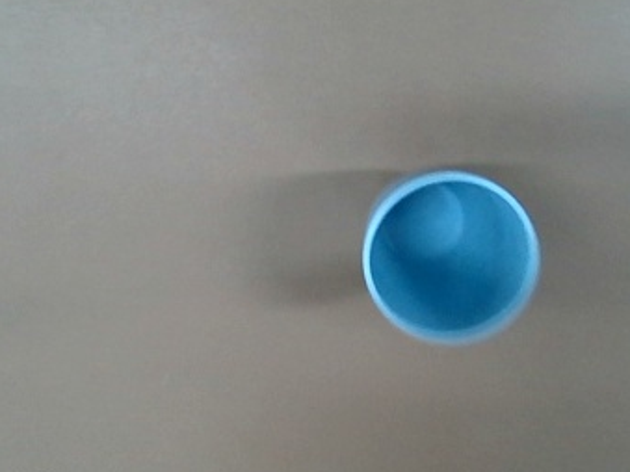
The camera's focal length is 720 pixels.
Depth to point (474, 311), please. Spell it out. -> thirty-five centimetres
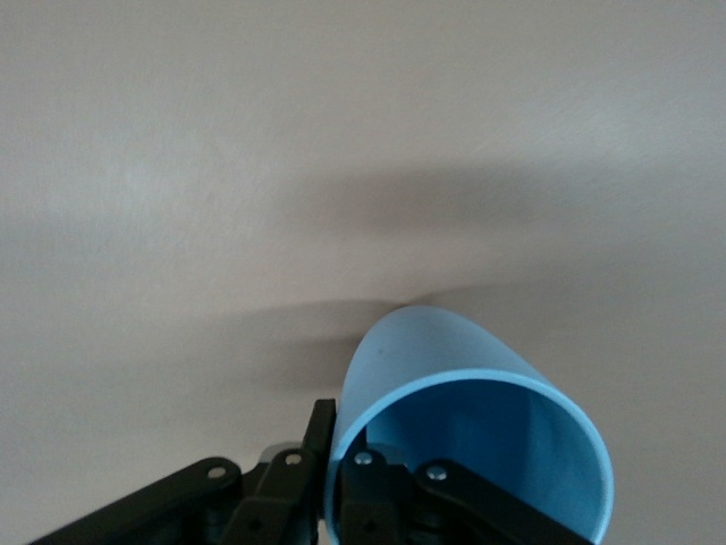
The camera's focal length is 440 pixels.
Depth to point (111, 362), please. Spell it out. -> twenty-two centimetres
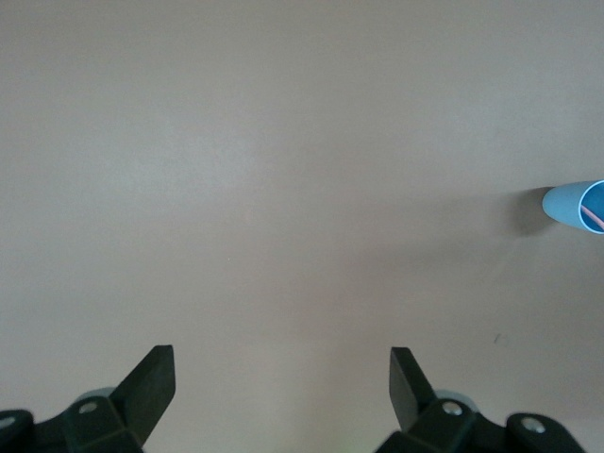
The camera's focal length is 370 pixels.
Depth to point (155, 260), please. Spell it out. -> sixty-four centimetres
